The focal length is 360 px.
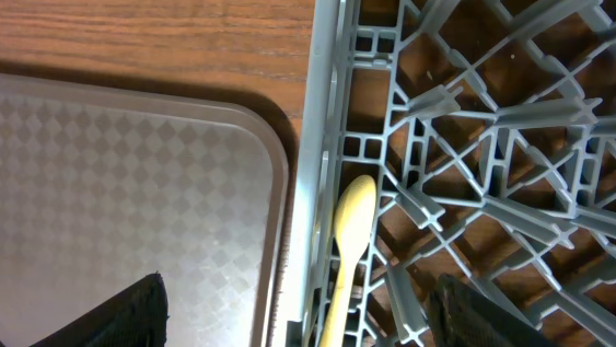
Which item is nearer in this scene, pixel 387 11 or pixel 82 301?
pixel 387 11

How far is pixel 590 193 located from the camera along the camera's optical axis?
0.21 m

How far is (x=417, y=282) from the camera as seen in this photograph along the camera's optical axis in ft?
0.82

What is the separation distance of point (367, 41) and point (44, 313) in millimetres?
334

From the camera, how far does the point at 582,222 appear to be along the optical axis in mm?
211

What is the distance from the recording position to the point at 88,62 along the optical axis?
0.27 metres

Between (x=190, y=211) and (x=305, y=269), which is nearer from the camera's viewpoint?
(x=305, y=269)

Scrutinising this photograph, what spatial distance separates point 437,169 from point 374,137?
0.141ft

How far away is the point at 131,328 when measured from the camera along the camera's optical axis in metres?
0.08

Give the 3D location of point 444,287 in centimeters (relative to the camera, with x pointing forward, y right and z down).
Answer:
(9.5, 3.6, 3.0)

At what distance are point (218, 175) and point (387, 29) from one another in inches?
5.97

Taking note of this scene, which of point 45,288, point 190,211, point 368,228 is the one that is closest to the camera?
point 368,228

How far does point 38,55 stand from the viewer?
0.886 feet

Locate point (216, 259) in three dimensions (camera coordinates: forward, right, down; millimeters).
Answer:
(265, -69, 65)

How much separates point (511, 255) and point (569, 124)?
10.9 centimetres

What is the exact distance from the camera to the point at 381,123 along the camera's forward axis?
9.45 inches

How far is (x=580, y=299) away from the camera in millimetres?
218

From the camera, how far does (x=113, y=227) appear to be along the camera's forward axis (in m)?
0.27

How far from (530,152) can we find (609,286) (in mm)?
104

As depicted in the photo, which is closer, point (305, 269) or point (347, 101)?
point (305, 269)

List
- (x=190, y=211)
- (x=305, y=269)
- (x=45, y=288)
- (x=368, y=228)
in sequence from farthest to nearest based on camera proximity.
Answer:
(x=45, y=288) > (x=190, y=211) > (x=368, y=228) > (x=305, y=269)

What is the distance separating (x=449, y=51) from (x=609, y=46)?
91mm

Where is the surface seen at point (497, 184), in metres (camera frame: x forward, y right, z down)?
(0.223, 0.117, 0.007)
